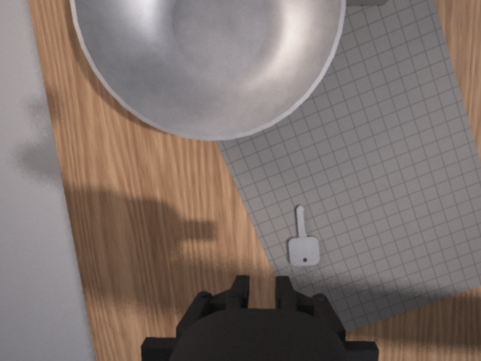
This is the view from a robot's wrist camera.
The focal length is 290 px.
Question: Which of the bowl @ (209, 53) and the key is closer to the fingertips?
a. the bowl b. the key
Answer: b

Question: Which of point (449, 104) and point (105, 224) is closer to the fingertips?
a. point (449, 104) b. point (105, 224)
Answer: b

Question: What lateral and vertical jog brings the TCP onto the line toward point (372, 53)?
a. 8.9 centimetres to the left, 15.3 centimetres down b. 8.9 centimetres to the right, 15.3 centimetres up c. 8.9 centimetres to the left, 15.3 centimetres up d. 8.9 centimetres to the right, 15.3 centimetres down
Answer: b

